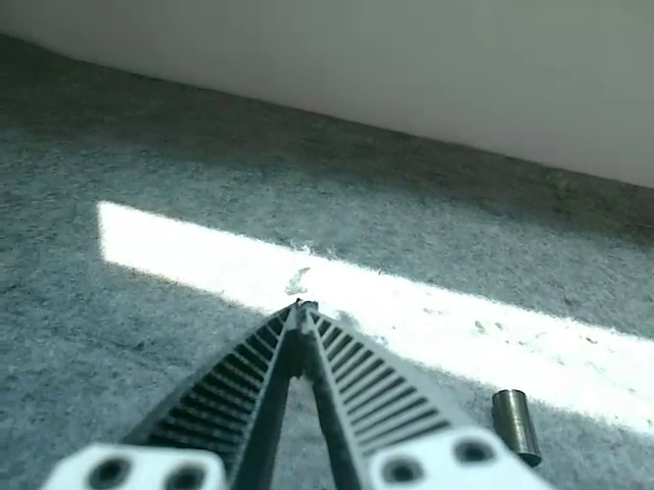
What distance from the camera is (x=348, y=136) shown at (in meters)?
0.43

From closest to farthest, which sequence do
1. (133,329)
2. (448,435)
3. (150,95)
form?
(448,435) → (133,329) → (150,95)

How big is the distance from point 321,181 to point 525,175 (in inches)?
7.58

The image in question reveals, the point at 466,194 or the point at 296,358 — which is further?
the point at 466,194

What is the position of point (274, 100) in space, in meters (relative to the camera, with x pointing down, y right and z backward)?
(-0.145, -0.053, -0.462)

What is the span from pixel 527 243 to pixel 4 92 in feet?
1.54

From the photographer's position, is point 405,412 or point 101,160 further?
point 101,160

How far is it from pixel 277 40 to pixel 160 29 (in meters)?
0.12

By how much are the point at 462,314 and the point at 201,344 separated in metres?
0.16

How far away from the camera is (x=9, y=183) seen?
0.33m

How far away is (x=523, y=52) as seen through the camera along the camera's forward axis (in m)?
0.39

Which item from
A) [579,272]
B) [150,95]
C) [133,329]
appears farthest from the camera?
[150,95]

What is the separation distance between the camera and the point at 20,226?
0.30 m

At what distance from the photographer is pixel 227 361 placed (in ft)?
0.35

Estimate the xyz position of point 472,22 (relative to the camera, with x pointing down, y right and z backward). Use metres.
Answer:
(-0.182, 0.119, -0.378)

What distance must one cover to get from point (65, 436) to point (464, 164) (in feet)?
1.19

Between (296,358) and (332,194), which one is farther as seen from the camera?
(332,194)

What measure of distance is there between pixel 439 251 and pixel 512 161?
0.532ft

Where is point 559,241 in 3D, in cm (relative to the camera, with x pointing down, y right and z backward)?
(-0.3, 18.1, -36.1)

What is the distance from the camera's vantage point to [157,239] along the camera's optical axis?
310mm

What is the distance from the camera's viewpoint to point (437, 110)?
43.2 centimetres

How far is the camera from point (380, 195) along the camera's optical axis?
1.232 ft

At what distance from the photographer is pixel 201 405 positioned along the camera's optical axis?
9.2 centimetres
